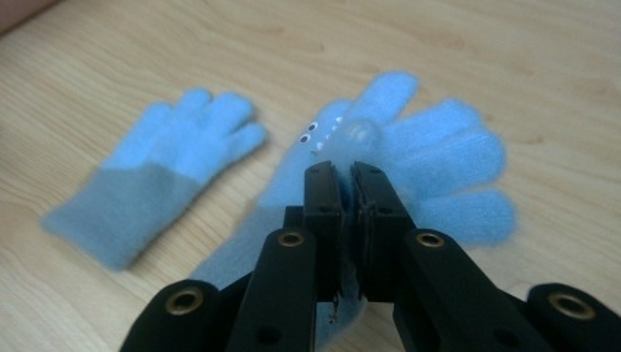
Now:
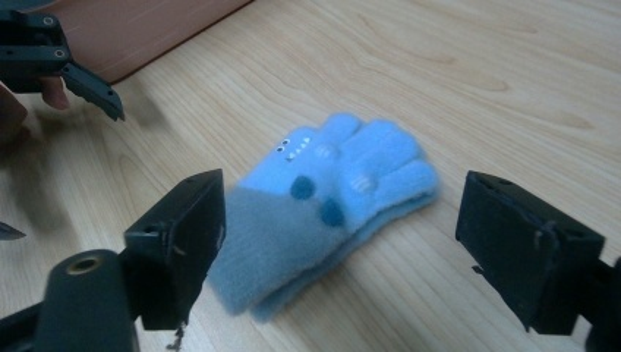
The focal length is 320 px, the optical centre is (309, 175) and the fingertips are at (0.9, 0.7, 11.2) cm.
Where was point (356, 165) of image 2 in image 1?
[208, 129]
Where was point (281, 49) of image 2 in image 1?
[123, 31]
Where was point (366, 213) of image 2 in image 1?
[211, 167]
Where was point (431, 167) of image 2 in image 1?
[263, 125]
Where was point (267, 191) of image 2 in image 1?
[128, 164]
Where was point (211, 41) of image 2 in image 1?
[43, 29]
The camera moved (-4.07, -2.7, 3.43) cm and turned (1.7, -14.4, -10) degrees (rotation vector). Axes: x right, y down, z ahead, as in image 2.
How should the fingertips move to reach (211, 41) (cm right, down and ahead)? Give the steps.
Same point in image 1: (43, 29)
Lens distortion: small
Without the rotation = (43, 29) rotated by (-1.7, 14.4, 10) degrees = (182, 29)
Shift in x = 182 − 211 = -29 px
Pixels from centre = 182 − 309 = -127 px
Depth = (focal length × move right − pixels from centre × move ahead) / shift = (320 × (-4.07) − (-127) × 3.43) / (-29) = (-1302.4 − (-435.61)) / (-29) = -866.79 / (-29) = 29.9 cm
Right of the camera = (x − centre x) × depth / focal length = (211 − 309) × 29.9 / 320 = -9.2 cm
Down from the camera = (y − centre y) × depth / focal length = (41 − 175) × 29.9 / 320 = -12.5 cm
From the fingertips = (right, down, depth) − fingertips = (-9.2, -12.5, 29.9) − (0.9, 0.7, 11.2) = (-10.1, -13.2, 18.7) cm
Between the fingers? no
